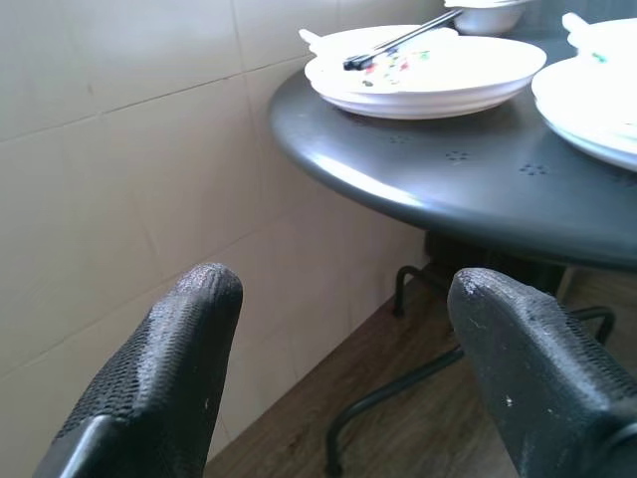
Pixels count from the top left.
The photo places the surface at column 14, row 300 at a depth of 422 mm.
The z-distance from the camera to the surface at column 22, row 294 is 425 mm.
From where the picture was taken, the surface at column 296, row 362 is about 890 mm away.
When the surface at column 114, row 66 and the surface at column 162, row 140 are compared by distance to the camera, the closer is the surface at column 114, row 66.
